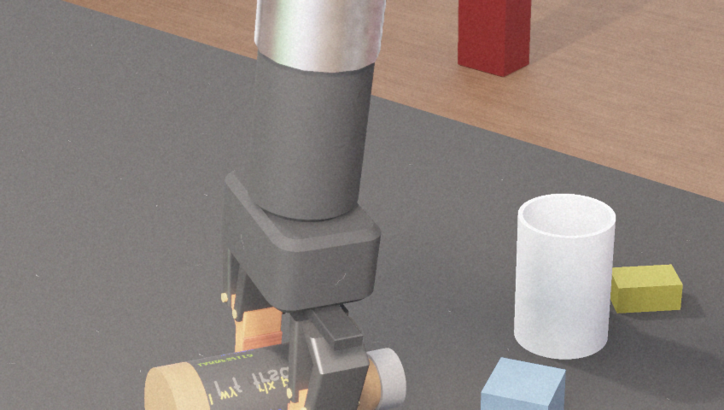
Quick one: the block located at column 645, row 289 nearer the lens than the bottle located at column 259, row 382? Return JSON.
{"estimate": false}
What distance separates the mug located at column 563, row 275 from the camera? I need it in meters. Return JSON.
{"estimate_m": 0.965}
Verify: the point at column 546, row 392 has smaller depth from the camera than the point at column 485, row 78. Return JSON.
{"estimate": true}
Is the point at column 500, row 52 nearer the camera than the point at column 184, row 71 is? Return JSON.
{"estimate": false}
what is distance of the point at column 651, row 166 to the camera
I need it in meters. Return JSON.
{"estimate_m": 3.155}
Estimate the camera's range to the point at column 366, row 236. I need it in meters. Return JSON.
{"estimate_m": 0.632}
